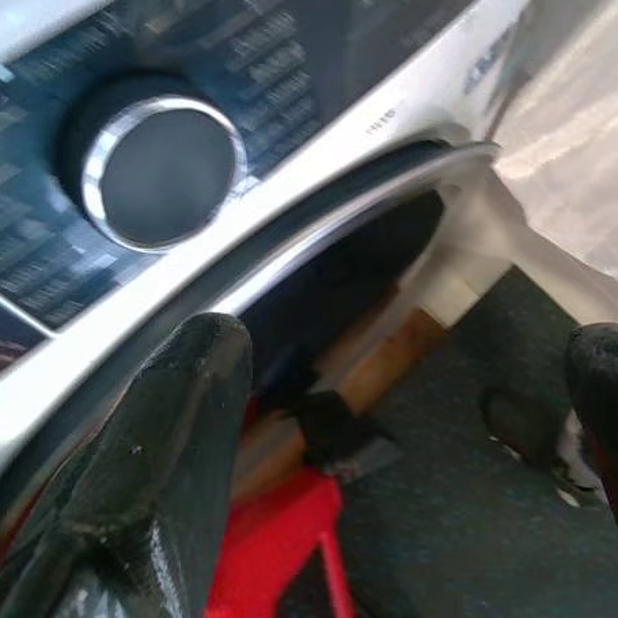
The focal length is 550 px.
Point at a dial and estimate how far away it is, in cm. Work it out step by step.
Position in the image: (165, 170)
Endpoints: (92, 94), (207, 225)
Size in the image = sqrt((207 - 92)^2 + (225 - 94)^2) = 174 px
Actual size ≈ 4.9 cm
Distance from the camera = focal length * actual size / size in the image = 550 * 4.9 / 174 = 15.5 cm
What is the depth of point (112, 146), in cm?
15.0
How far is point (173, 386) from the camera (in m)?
0.07
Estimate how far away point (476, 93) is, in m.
0.32
